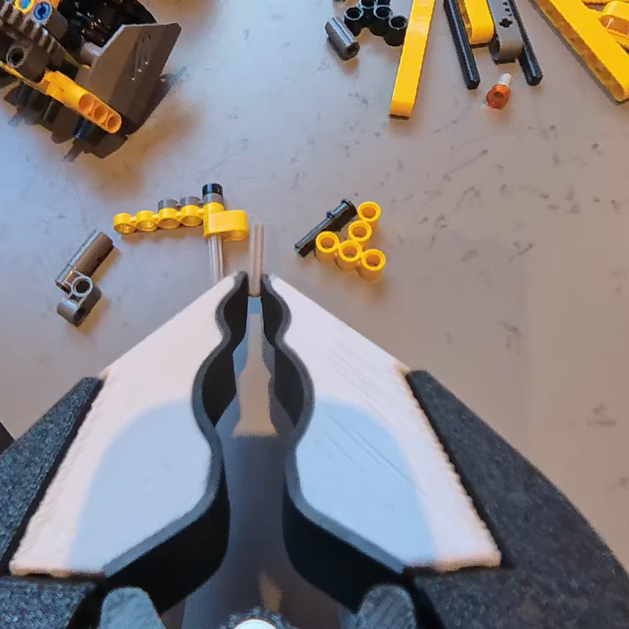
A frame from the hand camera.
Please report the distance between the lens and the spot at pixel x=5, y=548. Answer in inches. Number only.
2.4
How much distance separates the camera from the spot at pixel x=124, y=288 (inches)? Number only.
6.6
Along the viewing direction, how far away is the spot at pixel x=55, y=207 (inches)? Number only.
7.0
